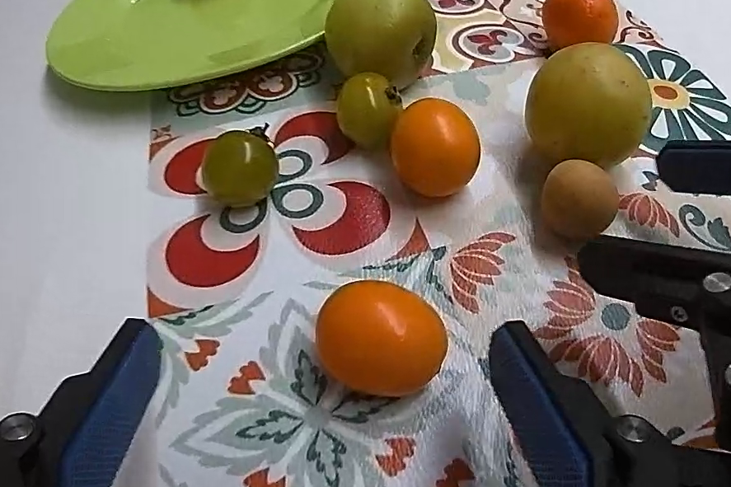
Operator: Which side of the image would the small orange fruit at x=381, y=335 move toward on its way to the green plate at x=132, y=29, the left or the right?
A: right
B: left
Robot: B
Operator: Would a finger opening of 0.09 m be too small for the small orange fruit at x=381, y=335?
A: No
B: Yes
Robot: A
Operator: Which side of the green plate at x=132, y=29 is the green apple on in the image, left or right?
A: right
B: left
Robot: A
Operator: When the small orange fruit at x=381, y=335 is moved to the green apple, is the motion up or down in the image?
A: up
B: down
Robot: A
